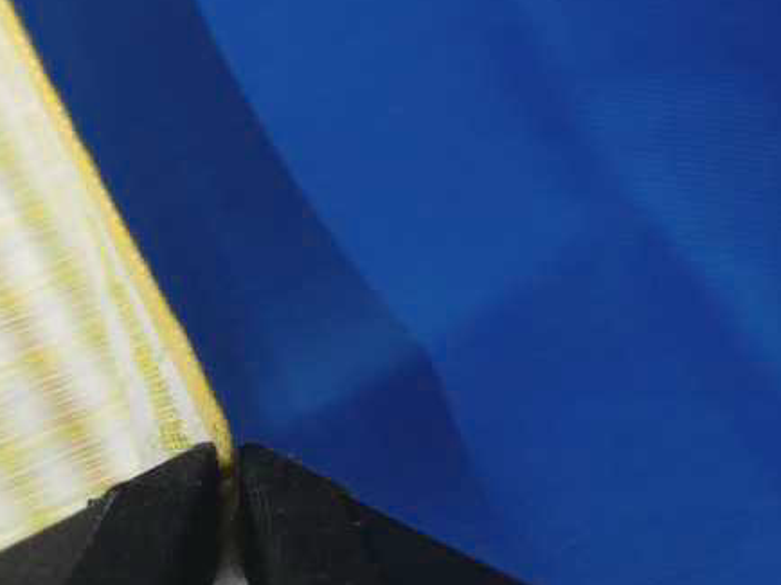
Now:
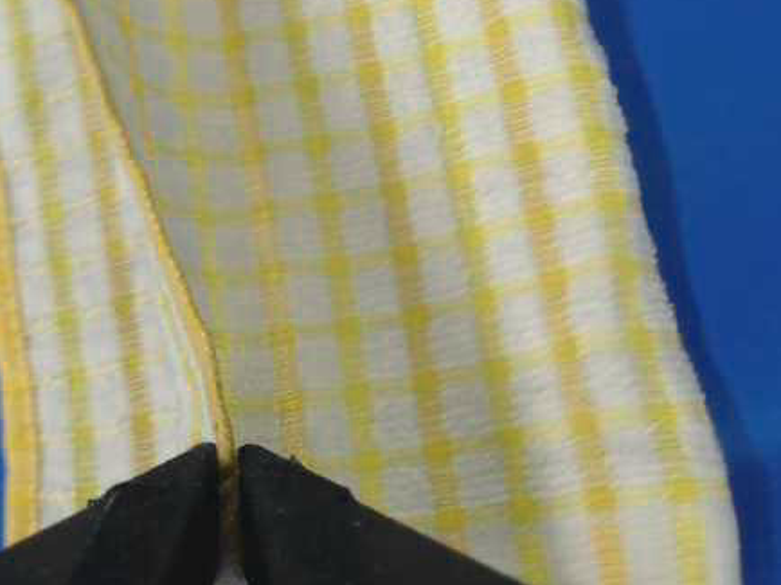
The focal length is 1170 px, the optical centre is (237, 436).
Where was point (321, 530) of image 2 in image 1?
on the gripper
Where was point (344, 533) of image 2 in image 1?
on the gripper
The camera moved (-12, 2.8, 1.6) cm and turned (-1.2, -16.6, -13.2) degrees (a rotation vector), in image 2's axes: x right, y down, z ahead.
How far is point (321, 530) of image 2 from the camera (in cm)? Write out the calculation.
In image 1: it moves with the camera, so can't triangulate
Depth by eye ≈ 11.2 cm
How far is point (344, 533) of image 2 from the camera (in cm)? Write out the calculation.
In image 1: it moves with the camera, so can't triangulate
Depth by eye ≈ 11.1 cm
